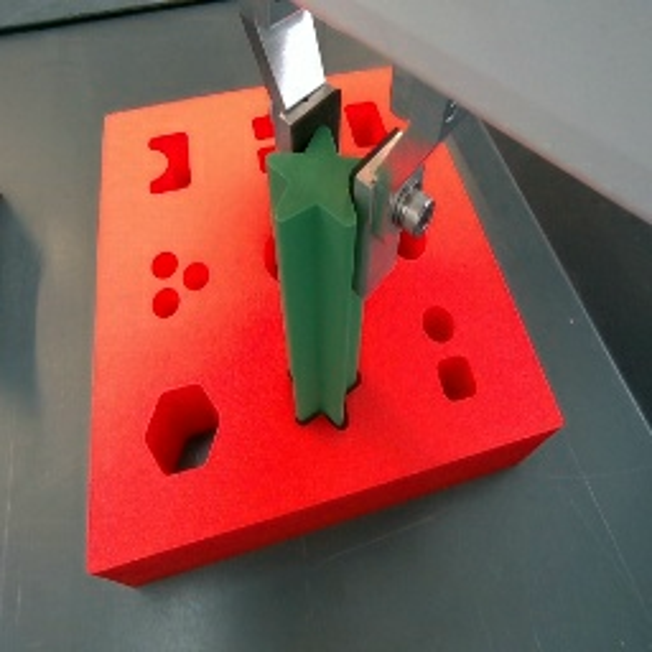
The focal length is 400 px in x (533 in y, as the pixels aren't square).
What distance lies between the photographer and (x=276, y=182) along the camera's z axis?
133 millimetres

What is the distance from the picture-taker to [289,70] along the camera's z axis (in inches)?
5.23

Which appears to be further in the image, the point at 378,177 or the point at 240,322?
the point at 240,322

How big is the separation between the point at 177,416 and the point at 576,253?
0.941ft

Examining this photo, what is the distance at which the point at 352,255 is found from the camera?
12.8cm

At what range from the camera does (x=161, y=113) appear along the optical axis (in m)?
0.28

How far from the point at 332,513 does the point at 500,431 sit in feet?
0.29

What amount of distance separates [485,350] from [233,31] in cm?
35.4

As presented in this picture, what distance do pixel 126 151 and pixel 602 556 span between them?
0.35 m

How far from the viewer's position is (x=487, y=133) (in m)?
0.36

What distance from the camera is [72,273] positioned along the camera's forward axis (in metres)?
0.29

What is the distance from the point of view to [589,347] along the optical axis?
27.4cm

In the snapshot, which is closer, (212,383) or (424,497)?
(212,383)

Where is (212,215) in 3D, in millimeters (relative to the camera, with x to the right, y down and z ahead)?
(-66, -51, 245)

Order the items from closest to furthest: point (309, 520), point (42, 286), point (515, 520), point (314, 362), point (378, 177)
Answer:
point (378, 177) < point (314, 362) < point (309, 520) < point (515, 520) < point (42, 286)

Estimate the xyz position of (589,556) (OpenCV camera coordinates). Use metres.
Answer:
(0.153, 0.098, 0.222)

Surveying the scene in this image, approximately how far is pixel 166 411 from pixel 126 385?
0.074 ft

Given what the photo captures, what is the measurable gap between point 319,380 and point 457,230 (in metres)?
0.13

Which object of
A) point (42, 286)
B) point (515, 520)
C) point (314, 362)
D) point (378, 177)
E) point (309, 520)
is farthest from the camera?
point (42, 286)

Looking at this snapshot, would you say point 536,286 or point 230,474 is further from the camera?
point 536,286

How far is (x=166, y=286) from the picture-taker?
224 millimetres

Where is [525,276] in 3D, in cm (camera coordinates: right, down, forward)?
(15.6, -2.8, 29.7)

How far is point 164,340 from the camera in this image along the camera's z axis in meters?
0.21
